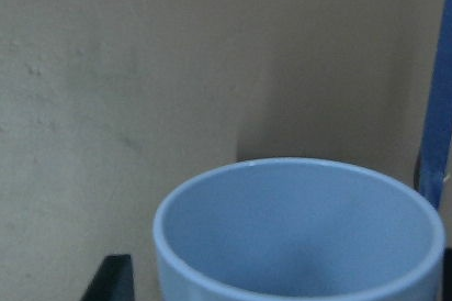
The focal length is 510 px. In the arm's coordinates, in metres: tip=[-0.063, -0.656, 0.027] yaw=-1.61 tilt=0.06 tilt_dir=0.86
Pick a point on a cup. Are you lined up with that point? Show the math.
Cup: at (280, 248)
Where the gripper would land: (284, 263)
Offset right in the picture ≈ -0.002 m
Offset up in the picture ≈ -0.003 m
Picture right, in the arm's axes = (cos(yaw), sin(yaw)) = (cos(-1.61), sin(-1.61)) = (-0.039, -0.999)
Picture up, in the arm's axes = (-sin(yaw), cos(yaw)) = (0.999, -0.039)
Move = offset right × picture right + offset up × picture up = -0.002 × (-0.039, -0.999) + (-0.003) × (0.999, -0.039) = (-0.003, 0.002) m
New position = tip + move = (-0.063, -0.656) + (-0.003, 0.002) = (-0.066, -0.654) m
Length of the move = √((-0.003)² + 0.002²) = 0.004 m
Lined up (within 0.02 m)? 0.004 < 0.02, so yes
